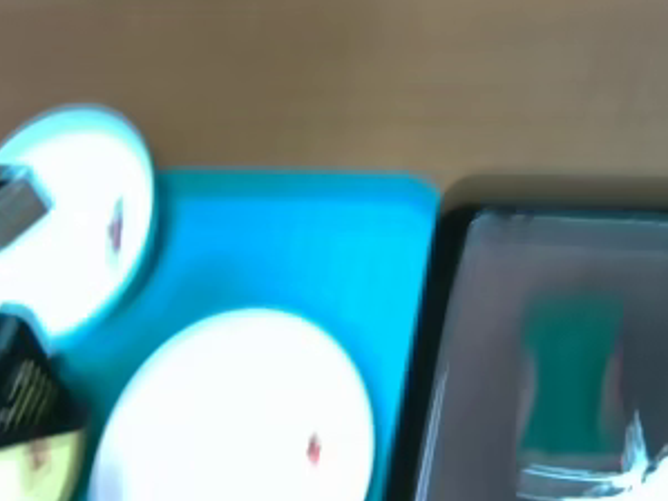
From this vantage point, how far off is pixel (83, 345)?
54.9 centimetres
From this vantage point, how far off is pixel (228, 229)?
55.2 centimetres
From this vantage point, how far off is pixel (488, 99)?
52.5 centimetres
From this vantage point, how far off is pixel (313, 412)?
45.1 centimetres
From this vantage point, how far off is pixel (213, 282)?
53.3 centimetres
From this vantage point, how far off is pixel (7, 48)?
77.8 centimetres
